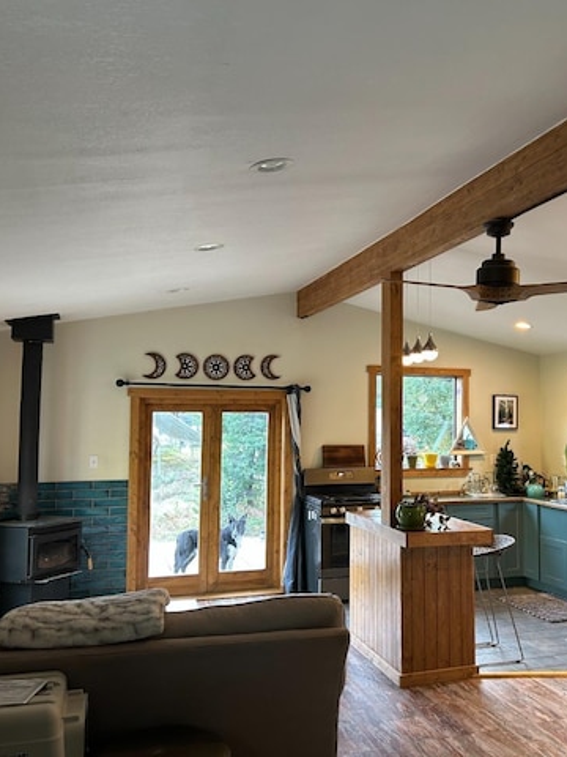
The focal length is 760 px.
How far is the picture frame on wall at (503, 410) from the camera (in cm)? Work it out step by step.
Edges: (505, 394), (505, 430)
Physical size ≈ 38.4 cm
Size in the image = 430 - 394 = 36 px
Distance = focal length * physical size / size in the image = 760 * 38.4 / 36 = 810.7 cm
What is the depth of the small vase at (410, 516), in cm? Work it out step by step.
Edges: (394, 515), (426, 515)
Physical size ≈ 19.0 cm
Size in the image = 426 - 394 = 32 px
Distance = focal length * physical size / size in the image = 760 * 19.0 / 32 = 451.2 cm
